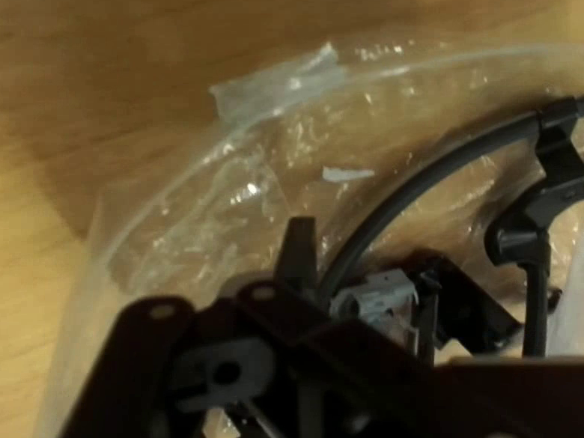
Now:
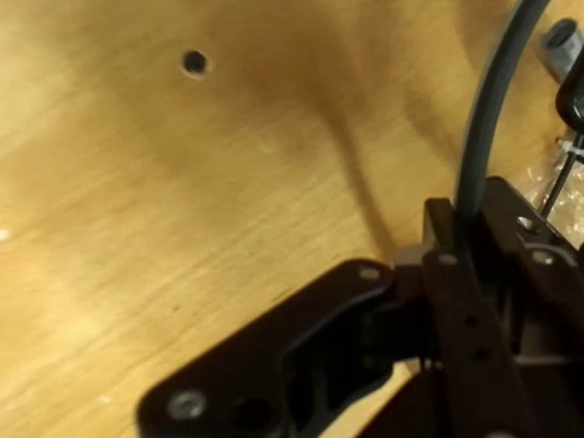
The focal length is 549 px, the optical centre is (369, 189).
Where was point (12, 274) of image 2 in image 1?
out of view
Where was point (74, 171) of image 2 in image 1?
out of view
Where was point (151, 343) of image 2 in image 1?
out of view
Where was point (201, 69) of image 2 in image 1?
out of view
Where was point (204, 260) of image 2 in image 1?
out of view
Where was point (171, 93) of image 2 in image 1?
out of view
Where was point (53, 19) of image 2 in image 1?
out of view
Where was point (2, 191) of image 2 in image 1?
out of view
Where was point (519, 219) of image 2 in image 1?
on the gripper
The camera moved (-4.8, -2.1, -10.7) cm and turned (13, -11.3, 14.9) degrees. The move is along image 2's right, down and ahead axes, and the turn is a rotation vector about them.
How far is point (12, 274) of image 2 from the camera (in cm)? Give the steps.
In image 1: out of view, so can't triangulate
Depth by eye: about 22.5 cm
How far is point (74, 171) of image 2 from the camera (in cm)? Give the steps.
In image 1: out of view, so can't triangulate
Depth by eye: about 22.1 cm
